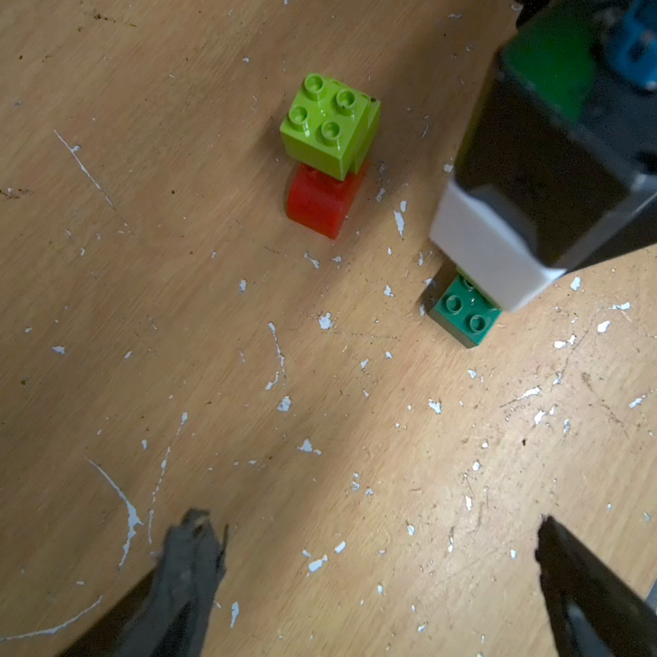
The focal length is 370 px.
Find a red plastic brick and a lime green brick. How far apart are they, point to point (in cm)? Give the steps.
Red plastic brick: at (320, 199), depth: about 20.6 cm
Lime green brick: at (331, 121), depth: about 16.6 cm
Offset in the image plane: about 2.2 cm
Depth offset = 20.6 - 16.6 = 4.0 cm
Straight-line distance = sqrt(offset in the image plane^2 + depth offset^2) = sqrt(2.2^2 + 4.0^2) = 4.6 cm
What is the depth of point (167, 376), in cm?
21.1
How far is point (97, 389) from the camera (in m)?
0.208
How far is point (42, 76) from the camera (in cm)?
22.7
